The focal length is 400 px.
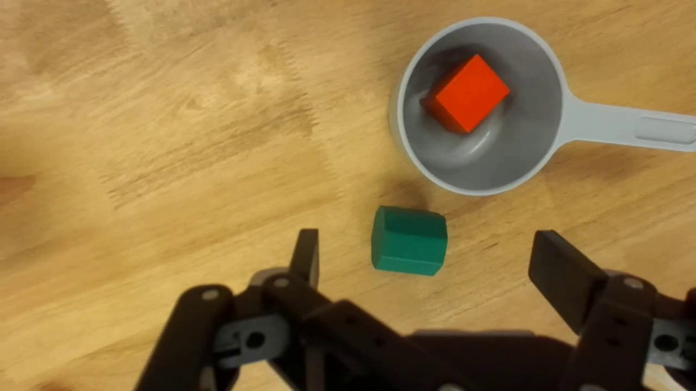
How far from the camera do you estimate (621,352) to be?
0.08m

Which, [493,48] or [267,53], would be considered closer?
[493,48]

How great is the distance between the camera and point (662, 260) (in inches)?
11.27

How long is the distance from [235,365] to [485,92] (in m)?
0.18

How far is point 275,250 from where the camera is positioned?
0.850ft

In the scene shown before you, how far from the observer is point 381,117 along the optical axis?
250mm

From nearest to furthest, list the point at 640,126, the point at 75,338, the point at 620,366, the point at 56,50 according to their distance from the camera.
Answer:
1. the point at 620,366
2. the point at 640,126
3. the point at 56,50
4. the point at 75,338

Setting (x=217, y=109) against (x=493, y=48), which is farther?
(x=217, y=109)

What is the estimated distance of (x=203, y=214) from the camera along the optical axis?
0.25 metres

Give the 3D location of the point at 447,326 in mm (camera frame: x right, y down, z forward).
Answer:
(68, 91, 280)

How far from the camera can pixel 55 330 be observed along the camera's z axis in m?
0.26

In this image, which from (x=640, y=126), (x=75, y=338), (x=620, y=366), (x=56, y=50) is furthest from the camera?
(x=75, y=338)

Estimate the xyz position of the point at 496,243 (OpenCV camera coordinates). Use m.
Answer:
(0.100, 0.031, 0.272)

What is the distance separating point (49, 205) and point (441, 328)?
0.26 m

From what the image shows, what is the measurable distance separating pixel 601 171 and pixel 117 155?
31.1 centimetres

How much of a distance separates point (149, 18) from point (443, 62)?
173mm

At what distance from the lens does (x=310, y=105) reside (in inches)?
9.63

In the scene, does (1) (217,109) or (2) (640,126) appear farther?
(1) (217,109)

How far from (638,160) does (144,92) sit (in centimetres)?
32.1

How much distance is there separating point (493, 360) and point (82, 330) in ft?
0.88

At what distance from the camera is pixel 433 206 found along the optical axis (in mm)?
264

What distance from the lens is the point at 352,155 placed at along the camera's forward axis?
0.25 meters

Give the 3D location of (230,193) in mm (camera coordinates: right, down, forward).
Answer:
(-74, -3, 250)
